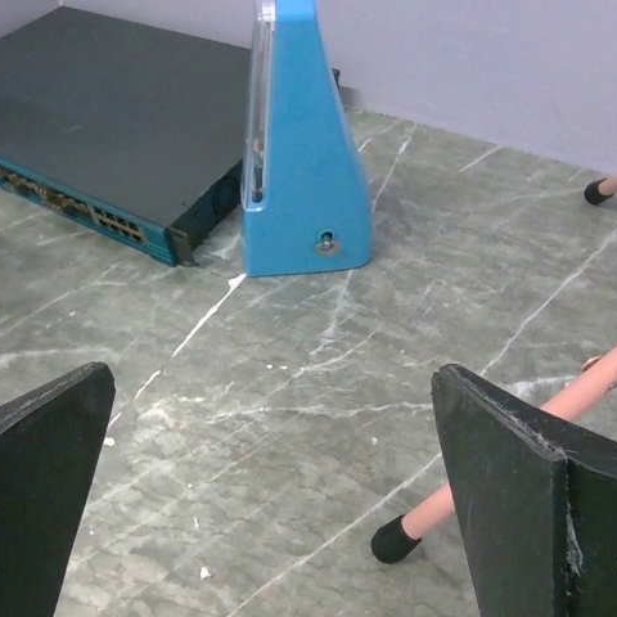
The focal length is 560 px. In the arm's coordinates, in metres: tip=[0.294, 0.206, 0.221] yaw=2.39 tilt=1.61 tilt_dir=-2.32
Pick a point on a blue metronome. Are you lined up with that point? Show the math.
Blue metronome: pixel (304, 167)
Where the gripper would land if it went straight down: (312, 599)
Offset right in the picture ≈ 0.004 m
Offset up in the picture ≈ 0.256 m
Picture right, in the arm's axes = (cos(yaw), sin(yaw)) = (cos(2.39), sin(2.39)) = (-0.731, 0.683)
Picture up, in the arm's axes = (-sin(yaw), cos(yaw)) = (-0.683, -0.731)
Move = offset right · picture right + offset up · picture up = 0.004 · (-0.731, 0.683) + 0.256 · (-0.683, -0.731) = (-0.178, -0.184) m
Goal = tip + move = (0.294, 0.206) + (-0.178, -0.184) = (0.116, 0.022) m
Distance to move = √((-0.178)² + (-0.184)²) = 0.256 m
Lined up (within 0.02 m)? 0.256 ≥ 0.02, so no
